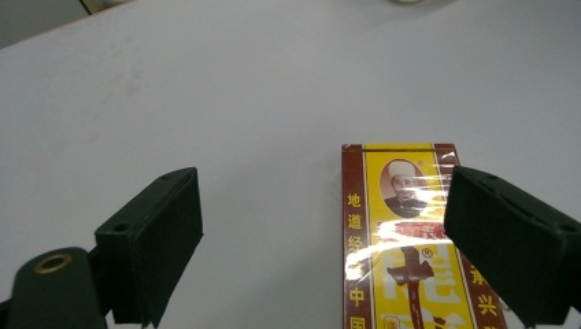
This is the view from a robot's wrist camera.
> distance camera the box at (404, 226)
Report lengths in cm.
13.2
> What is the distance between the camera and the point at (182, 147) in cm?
21.1
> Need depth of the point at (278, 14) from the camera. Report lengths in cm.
30.1
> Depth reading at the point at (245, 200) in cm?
17.9
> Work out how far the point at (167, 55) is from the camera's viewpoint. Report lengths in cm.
28.3
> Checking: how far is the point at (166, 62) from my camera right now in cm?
27.7
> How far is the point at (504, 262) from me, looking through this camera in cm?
7.3
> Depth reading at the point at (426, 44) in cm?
24.3
